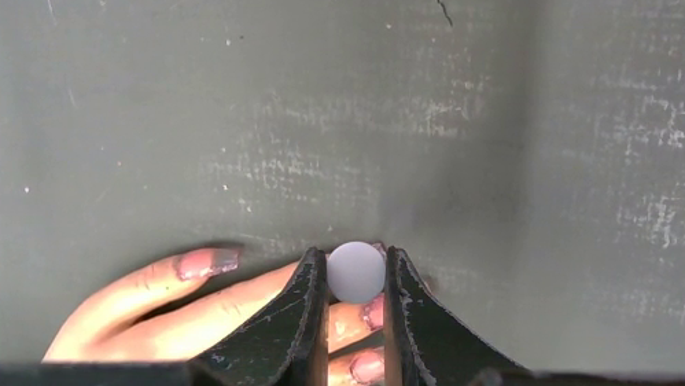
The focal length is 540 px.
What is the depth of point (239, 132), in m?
0.193
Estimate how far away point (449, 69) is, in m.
0.162
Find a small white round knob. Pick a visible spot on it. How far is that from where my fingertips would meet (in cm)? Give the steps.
Where the fingertips would meet: pixel (361, 260), depth ≈ 14.9 cm
Small white round knob: pixel (354, 265), depth ≈ 13.4 cm
Ahead = object depth − fingertip depth = 13.4 − 14.9 = -1.5 cm
Right of the fingertips ≈ -0.1 cm
Down from the fingertips ≈ -0.1 cm
Distance = √(ahead² + right² + down²) = √((-1.5)² + (-0.1)² + (-0.1)²) = 1.5 cm
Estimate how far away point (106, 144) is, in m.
0.215
